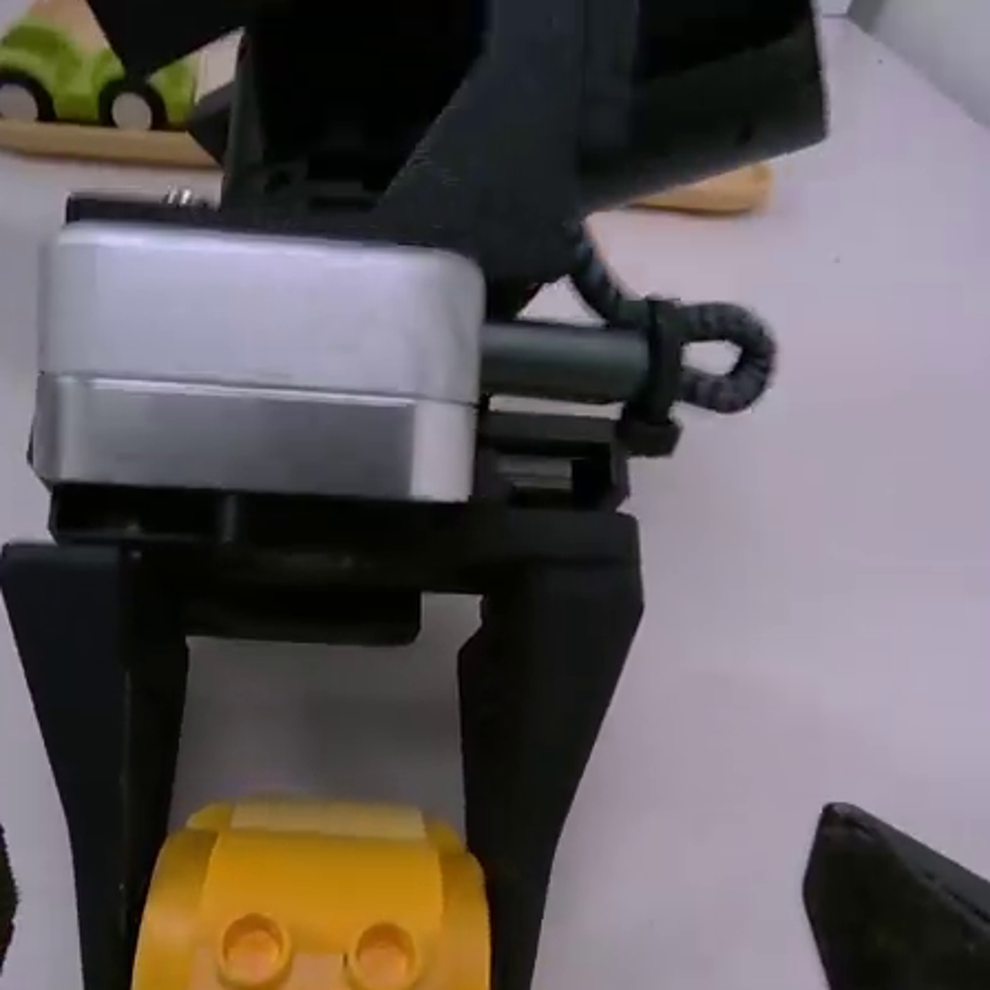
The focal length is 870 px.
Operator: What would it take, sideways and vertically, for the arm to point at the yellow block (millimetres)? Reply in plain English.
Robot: 13 millimetres to the left and 31 millimetres down.
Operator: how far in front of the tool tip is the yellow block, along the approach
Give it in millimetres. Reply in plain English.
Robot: I'd say 17 millimetres.
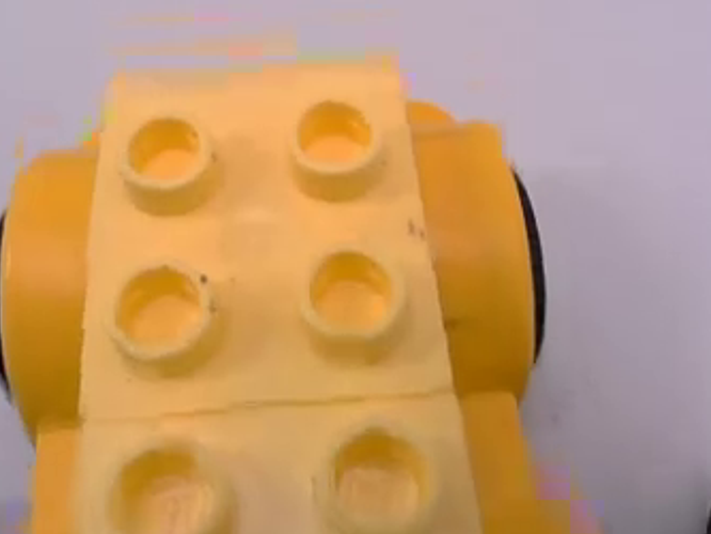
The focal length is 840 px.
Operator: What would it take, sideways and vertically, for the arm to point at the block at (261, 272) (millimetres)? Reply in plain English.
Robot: 4 millimetres to the left and 34 millimetres up.
